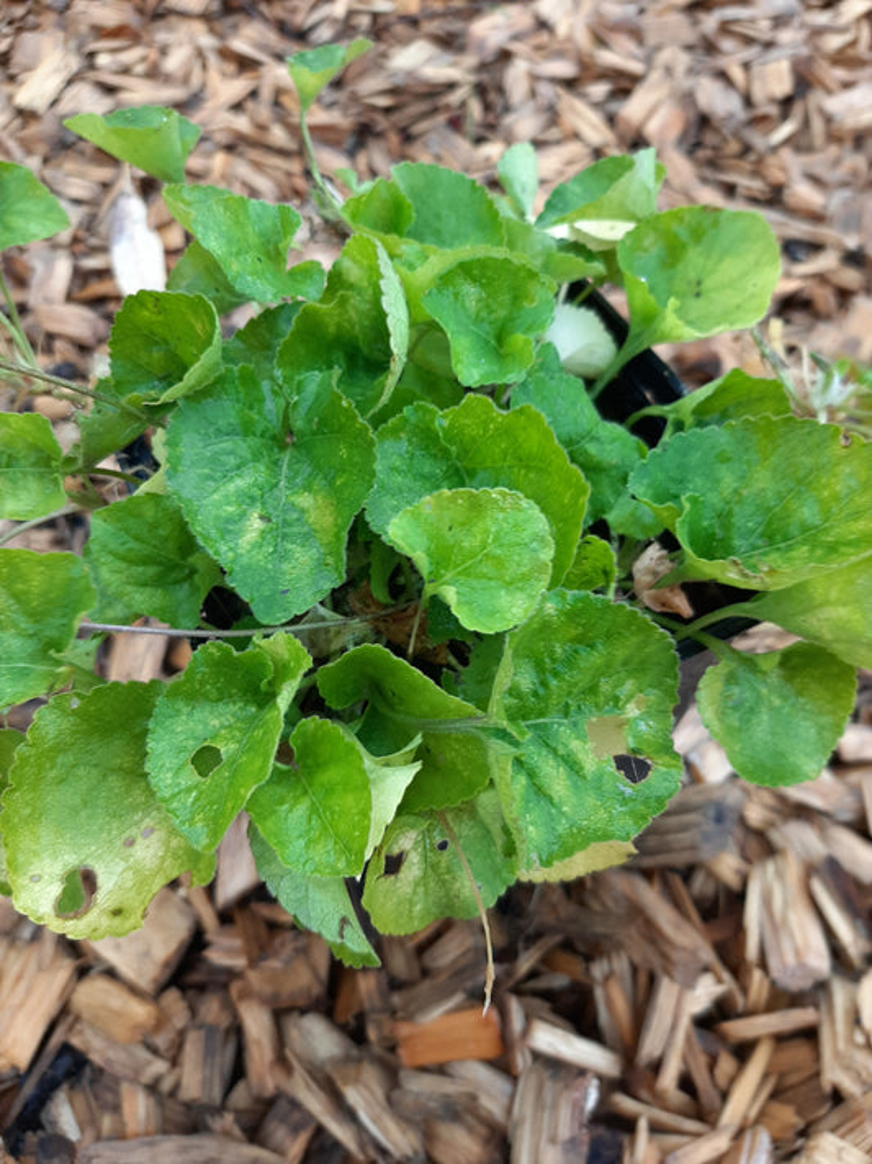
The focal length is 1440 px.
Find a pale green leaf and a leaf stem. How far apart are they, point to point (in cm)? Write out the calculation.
Pale green leaf: at (272, 483), depth ~ 34.2 cm
Leaf stem: at (478, 906), depth ~ 33.6 cm
Offset in the image plane ~ 11.0 cm
Depth offset = 34.2 - 33.6 = 0.6 cm
Total distance = sqrt(offset in the image plane**2 + depth offset**2) = sqrt(11.0**2 + 0.6**2) = 11.0 cm
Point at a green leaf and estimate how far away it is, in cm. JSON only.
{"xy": [584, 726], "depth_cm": 33.2}
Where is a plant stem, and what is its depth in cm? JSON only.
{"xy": [229, 634], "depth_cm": 33.4}
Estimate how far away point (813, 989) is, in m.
0.459
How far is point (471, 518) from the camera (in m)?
0.320
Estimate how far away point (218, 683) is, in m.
0.326
